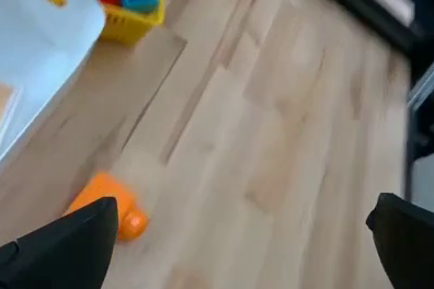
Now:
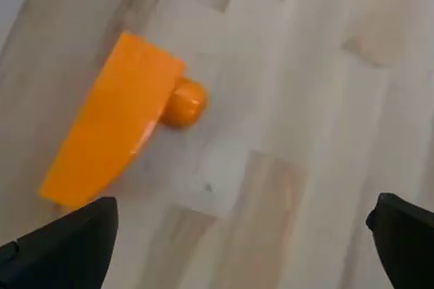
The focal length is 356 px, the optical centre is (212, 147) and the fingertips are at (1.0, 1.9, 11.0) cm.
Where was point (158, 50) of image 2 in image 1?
[121, 185]
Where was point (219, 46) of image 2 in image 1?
[160, 187]
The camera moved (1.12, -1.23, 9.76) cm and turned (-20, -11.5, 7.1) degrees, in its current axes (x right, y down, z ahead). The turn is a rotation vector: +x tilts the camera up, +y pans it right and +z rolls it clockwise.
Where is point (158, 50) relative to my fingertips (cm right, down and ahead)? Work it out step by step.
In image 1: (121, 185)
Lens distortion: small
Corrected for the turn = (121, 185) rotated by (20, 11.5, -7.1) degrees = (191, 66)
Shift in x = 191 - 158 = 33 px
Pixels from centre = 191 - 212 = -21 px
Depth = (focal length * move right - pixels from centre * move ahead) / shift = (356 * 1.12 - (-21) * 9.76) / 33 = (398.72 - (-204.96)) / 33 = 603.68 / 33 = 18.3 cm
Right of the camera = (x - centre x) * depth / focal length = (158 - 212) * 18.3 / 356 = -2.8 cm
Down from the camera = (y - centre y) * depth / focal length = (50 - 147) * 18.3 / 356 = -5.0 cm
Offset = (right, down, depth) - fingertips = (-2.8, -5.0, 18.3) - (1.0, 1.9, 11.0) = (-3.8, -6.9, 7.3) cm
If I closed now, would that point be between the fingertips? no
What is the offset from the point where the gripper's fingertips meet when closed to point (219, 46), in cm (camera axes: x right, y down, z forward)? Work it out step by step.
In image 1: (160, 187)
Lens distortion: small
Corrected for the turn = (160, 187) rotated by (20, 11.5, -7.1) degrees = (230, 63)
Shift in y = 63 - 46 = 17 px
Pixels from centre = 63 - 147 = -84 px
Depth = (focal length * move down - pixels from centre * move ahead) / shift = (356 * (-1.23) - (-84) * 9.76) / 17 = (-437.88 - (-819.84)) / 17 = 381.96 / 17 = 22.5 cm
Right of the camera = (x - centre x) * depth / focal length = (219 - 212) * 22.5 / 356 = 0.4 cm
Down from the camera = (y - centre y) * depth / focal length = (46 - 147) * 22.5 / 356 = -6.4 cm
Offset = (right, down, depth) - fingertips = (0.4, -6.4, 22.5) - (1.0, 1.9, 11.0) = (-0.6, -8.3, 11.5) cm
If I closed now, would that point be between the fingertips? no
